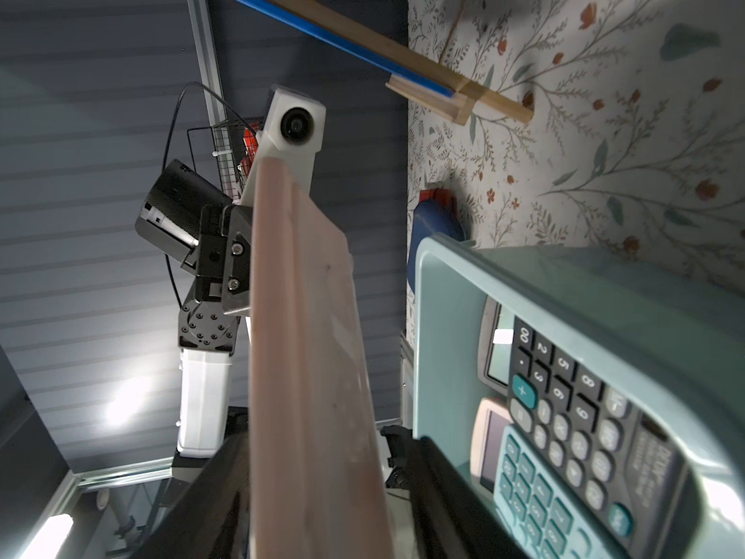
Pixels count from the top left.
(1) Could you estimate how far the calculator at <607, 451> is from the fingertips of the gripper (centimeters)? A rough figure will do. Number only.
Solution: 18
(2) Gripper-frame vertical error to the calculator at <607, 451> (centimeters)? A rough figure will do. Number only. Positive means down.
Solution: 8
